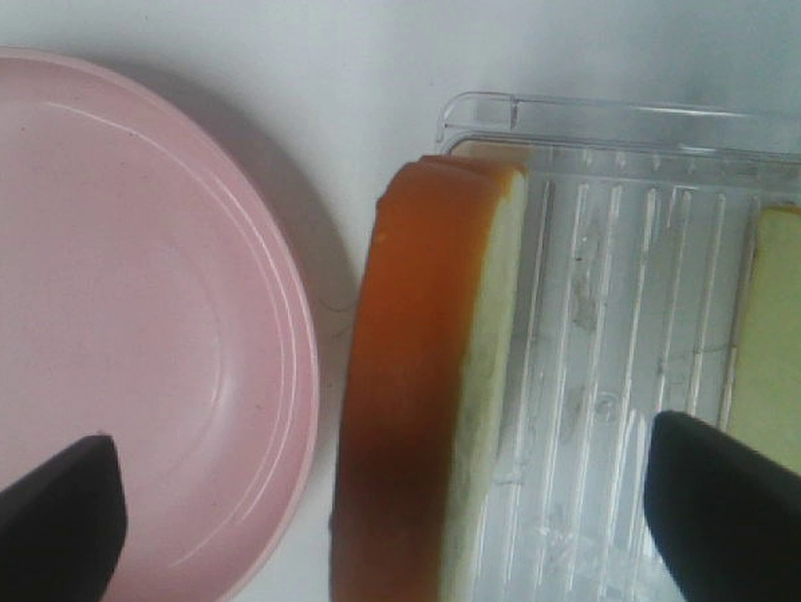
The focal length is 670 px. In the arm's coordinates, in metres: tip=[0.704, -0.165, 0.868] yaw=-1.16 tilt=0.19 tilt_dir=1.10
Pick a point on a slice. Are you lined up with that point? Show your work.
Slice: at (433, 327)
Going straight down, the gripper lands at: (373, 472)
Gap right in the image ≈ 0.010 m
Gap up in the image ≈ 0.031 m
Image right, in the arm's axes = (cos(yaw), sin(yaw)) = (cos(-1.16), sin(-1.16)) = (0.399, -0.917)
Image up, in the arm's axes = (-sin(yaw), cos(yaw)) = (0.917, 0.399)
Move = gap right × image right + gap up × image up = 0.010 × (0.399, -0.917) + 0.031 × (0.917, 0.399) = (0.032, 0.003) m
New position = tip + move = (0.704, -0.165) + (0.032, 0.003) = (0.736, -0.162) m
Length of the move = √(0.032² + 0.003²) = 0.032 m
Lined up (within 0.02 m)? 0.032 ≥ 0.02, so no
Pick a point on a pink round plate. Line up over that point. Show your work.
Pink round plate: at (123, 294)
Going straight down, the gripper lands at: (373, 472)
Gap right in the image ≈ -0.104 m
Gap up in the image ≈ 0.004 m
Image right, in the arm's axes = (cos(yaw), sin(yaw)) = (cos(-1.16), sin(-1.16)) = (0.399, -0.917)
Image up, in the arm's axes = (-sin(yaw), cos(yaw)) = (0.917, 0.399)
Move = gap right × image right + gap up × image up = -0.104 × (0.399, -0.917) + 0.004 × (0.917, 0.399) = (-0.038, 0.097) m
New position = tip + move = (0.704, -0.165) + (-0.038, 0.097) = (0.666, -0.068) m
Length of the move = √((-0.038)² + 0.097²) = 0.104 m
Already lined up (within 0.02 m)? 0.104 ≥ 0.02, so no
